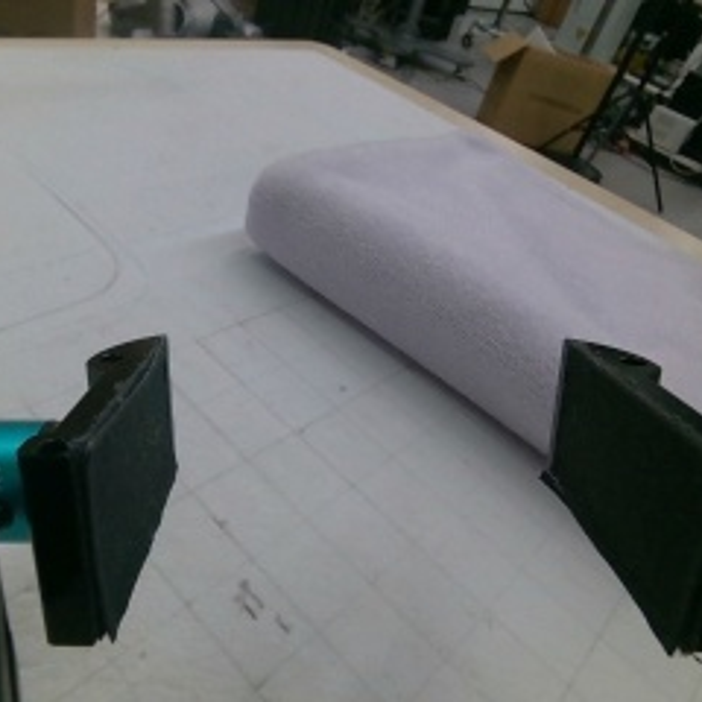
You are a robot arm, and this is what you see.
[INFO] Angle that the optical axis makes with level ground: 36°
